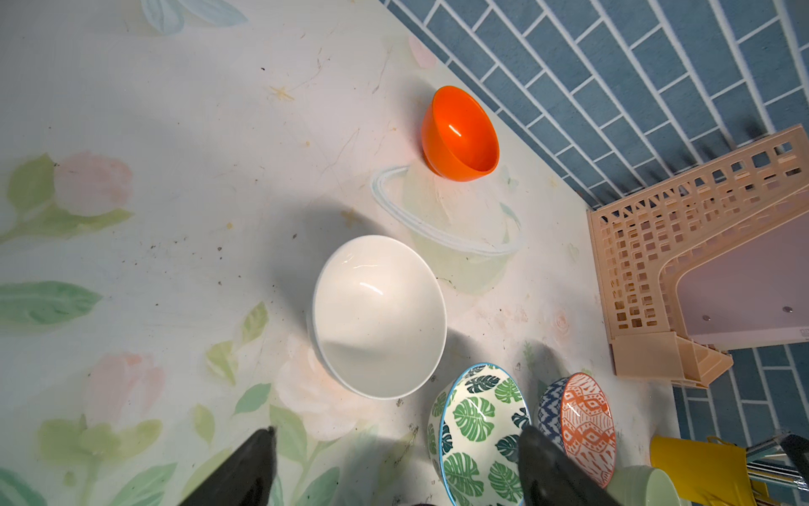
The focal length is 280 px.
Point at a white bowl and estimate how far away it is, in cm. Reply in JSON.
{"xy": [377, 301], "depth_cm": 27.5}
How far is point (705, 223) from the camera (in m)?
0.479
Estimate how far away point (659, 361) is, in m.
0.464
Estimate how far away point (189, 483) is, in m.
0.184
